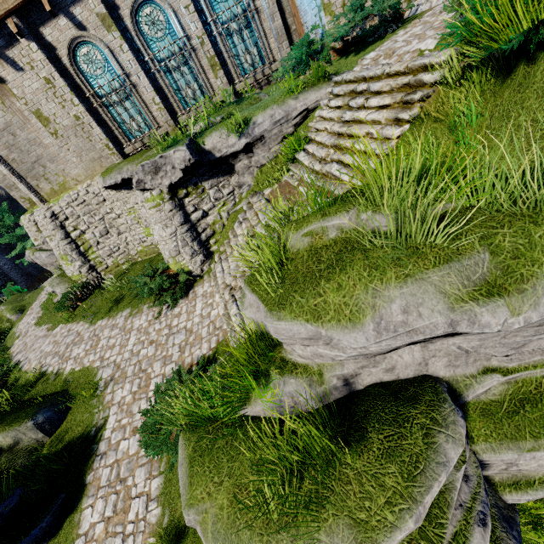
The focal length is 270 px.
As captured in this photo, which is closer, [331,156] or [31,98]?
[331,156]

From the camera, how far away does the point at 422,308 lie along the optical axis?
2516 millimetres

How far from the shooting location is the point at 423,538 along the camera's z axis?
2395 millimetres

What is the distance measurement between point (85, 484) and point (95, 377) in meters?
3.30

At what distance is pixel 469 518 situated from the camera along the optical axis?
252 centimetres

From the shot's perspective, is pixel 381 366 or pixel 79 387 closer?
pixel 381 366

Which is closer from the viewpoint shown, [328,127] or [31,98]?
[328,127]

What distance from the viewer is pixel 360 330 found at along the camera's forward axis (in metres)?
2.69

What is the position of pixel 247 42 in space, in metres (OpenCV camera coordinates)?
(-1.04, -9.87, 11.72)

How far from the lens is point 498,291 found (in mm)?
2395

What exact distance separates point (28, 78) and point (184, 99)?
20.0 feet

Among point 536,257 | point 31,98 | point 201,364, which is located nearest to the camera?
point 536,257

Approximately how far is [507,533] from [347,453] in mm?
1952

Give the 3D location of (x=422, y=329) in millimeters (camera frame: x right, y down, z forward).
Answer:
(1399, 535, 2537)

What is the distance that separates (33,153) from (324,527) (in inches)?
679

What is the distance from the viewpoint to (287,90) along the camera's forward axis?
8.77 metres

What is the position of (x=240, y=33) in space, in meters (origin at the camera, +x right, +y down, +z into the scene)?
(-1.31, -10.09, 11.52)

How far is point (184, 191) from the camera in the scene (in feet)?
32.1

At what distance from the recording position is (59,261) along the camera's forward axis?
1568 centimetres

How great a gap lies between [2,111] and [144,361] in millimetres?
12615

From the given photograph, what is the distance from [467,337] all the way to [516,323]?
0.58m

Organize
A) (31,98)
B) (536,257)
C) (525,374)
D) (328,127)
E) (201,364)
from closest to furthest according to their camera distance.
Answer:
(536,257) → (525,374) → (201,364) → (328,127) → (31,98)

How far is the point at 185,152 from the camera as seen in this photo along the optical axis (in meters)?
8.50
